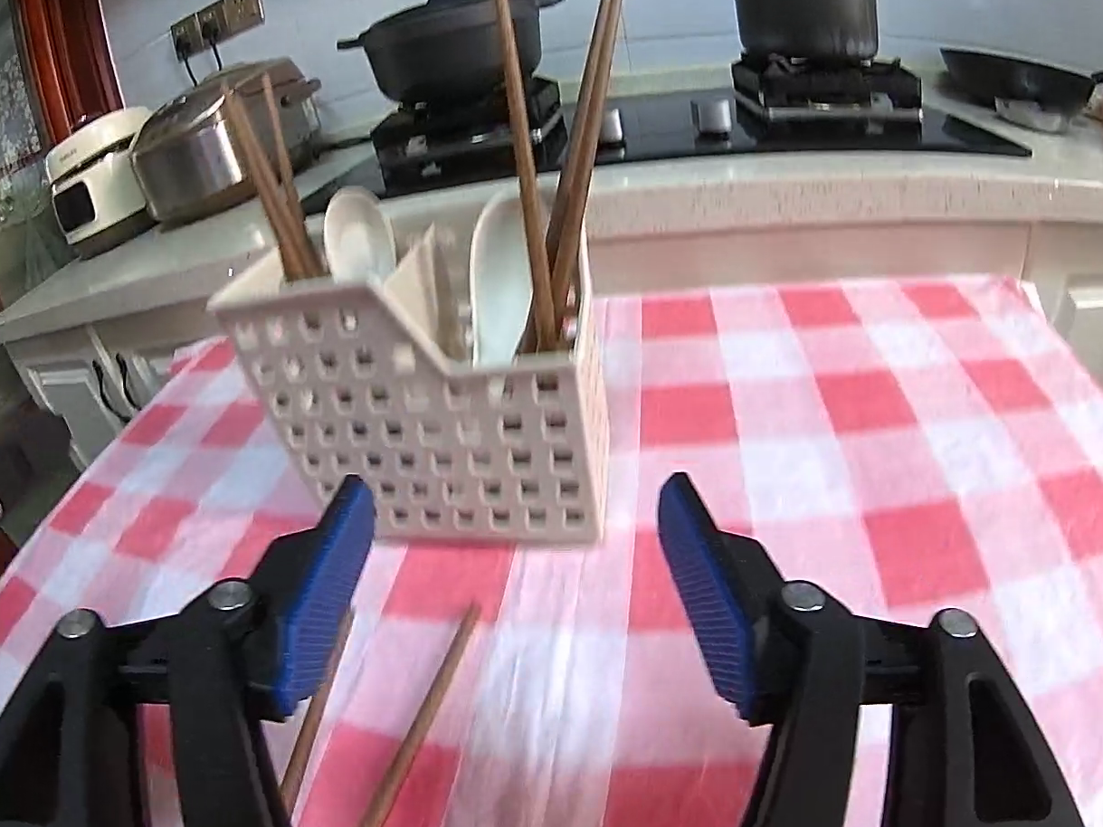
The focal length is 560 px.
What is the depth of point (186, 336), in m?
0.592
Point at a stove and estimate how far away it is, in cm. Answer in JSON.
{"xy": [423, 145], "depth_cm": 64.1}
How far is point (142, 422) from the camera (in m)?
0.447
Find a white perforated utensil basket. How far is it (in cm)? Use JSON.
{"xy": [463, 451], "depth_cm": 22.5}
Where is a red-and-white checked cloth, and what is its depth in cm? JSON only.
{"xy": [916, 447], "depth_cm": 24.4}
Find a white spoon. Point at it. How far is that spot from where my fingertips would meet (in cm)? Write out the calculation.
Where the fingertips would meet: at (519, 504), depth ≈ 12.9 cm
White spoon: at (357, 231), depth ≈ 25.4 cm
Ahead = object depth − fingertip depth = 25.4 − 12.9 = 12.5 cm
Right of the fingertips ≈ -7.5 cm
Down from the fingertips ≈ -9.3 cm
Total distance = √(ahead² + right² + down²) = √(12.5² + (-7.5)² + (-9.3)²) = 17.3 cm
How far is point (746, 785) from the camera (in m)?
0.137
